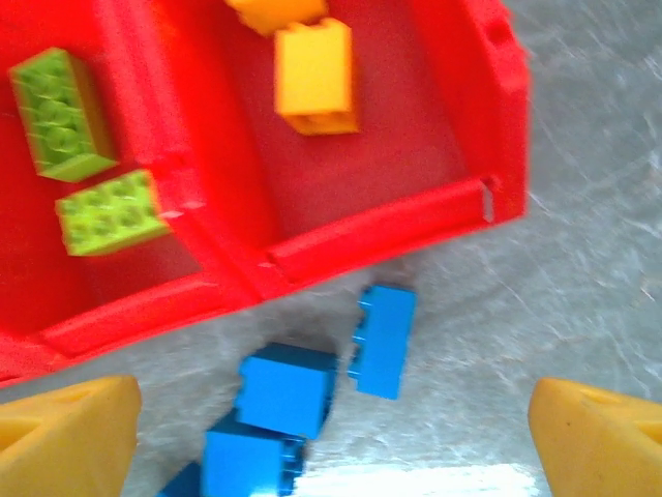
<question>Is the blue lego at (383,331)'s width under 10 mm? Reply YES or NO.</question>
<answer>NO</answer>
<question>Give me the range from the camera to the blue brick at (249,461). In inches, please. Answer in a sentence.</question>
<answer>From the viewpoint of this photo, the blue brick at (249,461) is 7.4 in away.</answer>
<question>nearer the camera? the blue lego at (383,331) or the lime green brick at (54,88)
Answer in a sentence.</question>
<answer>Between the blue lego at (383,331) and the lime green brick at (54,88), the one that comes first in depth is the blue lego.</answer>
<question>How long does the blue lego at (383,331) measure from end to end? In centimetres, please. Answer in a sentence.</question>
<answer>The longest measurement of the blue lego at (383,331) is around 4.7 cm.</answer>
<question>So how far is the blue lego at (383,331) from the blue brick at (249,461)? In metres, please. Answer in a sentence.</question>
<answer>The distance separating the blue lego at (383,331) and the blue brick at (249,461) is roughly 0.088 m.</answer>
